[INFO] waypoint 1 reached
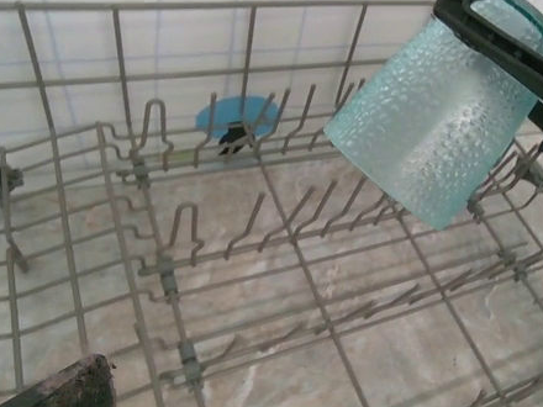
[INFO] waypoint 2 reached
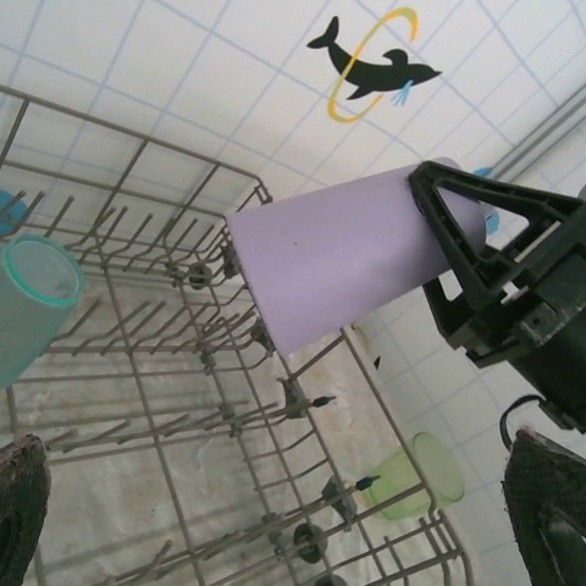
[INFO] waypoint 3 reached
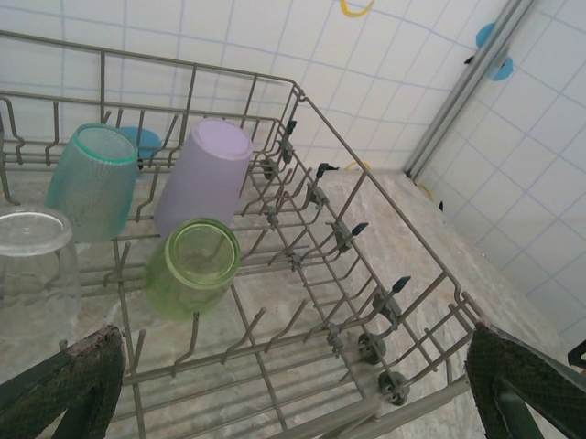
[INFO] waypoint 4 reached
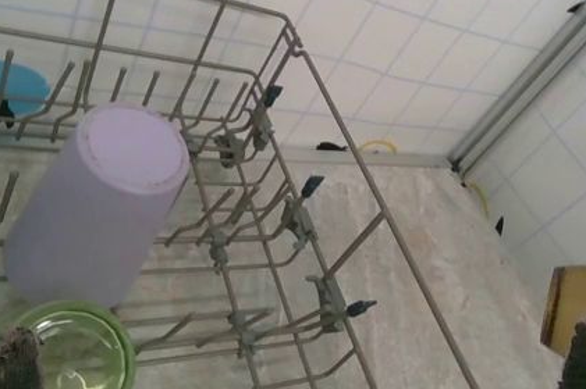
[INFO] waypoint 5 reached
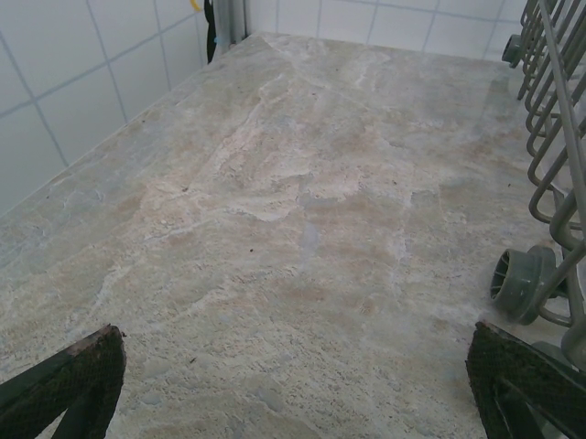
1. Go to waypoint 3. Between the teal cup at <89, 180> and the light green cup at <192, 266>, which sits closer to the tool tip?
light green cup
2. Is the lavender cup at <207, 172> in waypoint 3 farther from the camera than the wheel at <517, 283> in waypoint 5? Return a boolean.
true
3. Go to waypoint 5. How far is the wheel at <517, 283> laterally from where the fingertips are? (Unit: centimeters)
right: 9.6
